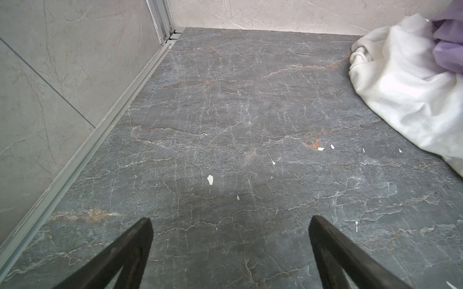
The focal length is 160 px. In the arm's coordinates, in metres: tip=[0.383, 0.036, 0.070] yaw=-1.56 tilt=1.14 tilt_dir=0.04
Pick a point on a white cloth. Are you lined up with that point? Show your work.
White cloth: pixel (405, 87)
Going straight down, the gripper lands at: (233, 245)
Gap right in the image ≈ 0.208 m
Gap up in the image ≈ 0.142 m
Image right, in the arm's axes = (cos(yaw), sin(yaw)) = (cos(-1.56), sin(-1.56)) = (0.011, -1.000)
Image up, in the arm's axes = (-sin(yaw), cos(yaw)) = (1.000, 0.011)
Move = gap right · image right + gap up · image up = 0.208 · (0.011, -1.000) + 0.142 · (1.000, 0.011) = (0.144, -0.206) m
Goal = tip + move = (0.383, 0.036) + (0.144, -0.206) = (0.527, -0.170) m
Distance to move = √(0.144² + (-0.206)²) = 0.251 m
Lined up (within 0.02 m)? 0.251 ≥ 0.02, so no
